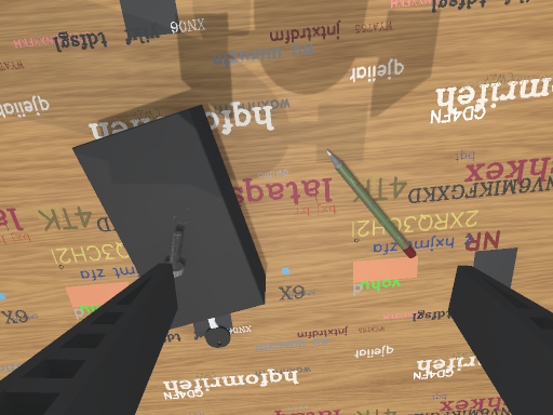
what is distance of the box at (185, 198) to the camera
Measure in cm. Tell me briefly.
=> Its depth is about 22.5 cm.
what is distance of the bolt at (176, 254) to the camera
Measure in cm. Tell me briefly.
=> Its depth is about 22.9 cm.
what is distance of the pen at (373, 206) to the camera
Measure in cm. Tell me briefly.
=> Its depth is about 26.5 cm.
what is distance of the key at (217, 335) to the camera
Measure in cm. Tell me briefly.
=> Its depth is about 31.5 cm.
